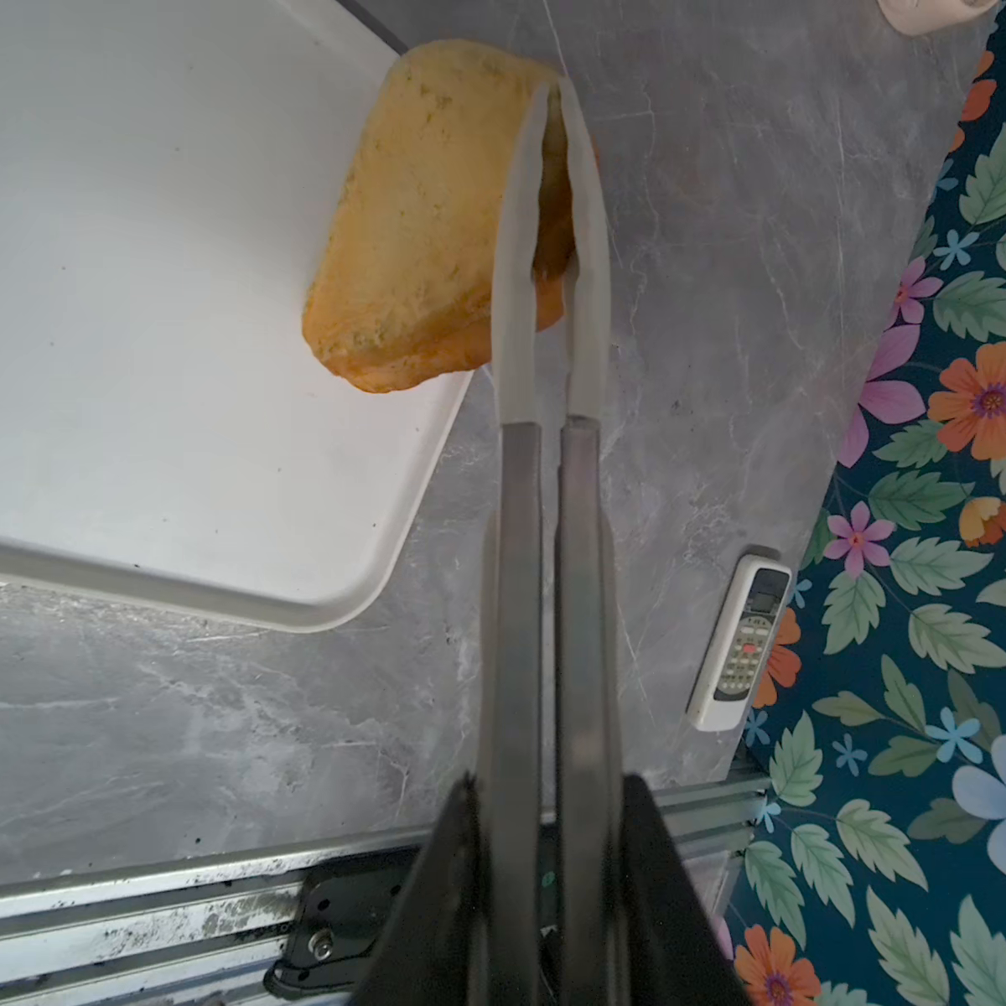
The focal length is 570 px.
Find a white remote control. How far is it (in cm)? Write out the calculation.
Position in the image: (754, 605)
Edge pixels: (710, 731), (770, 559)
Span in the image = √((770 - 710)² + (731 - 559)²) = 182 px
Physical span ≈ 13.3 cm
Distance from the camera = focal length × physical span / span in the image = 570 × 13.3 / 182 = 41.7 cm
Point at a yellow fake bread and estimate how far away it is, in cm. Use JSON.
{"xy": [396, 308], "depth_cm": 17.3}
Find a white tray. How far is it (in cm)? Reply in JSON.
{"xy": [16, 197], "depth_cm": 17.9}
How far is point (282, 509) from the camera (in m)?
0.246
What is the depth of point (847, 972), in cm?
45.7
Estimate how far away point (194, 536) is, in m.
0.230
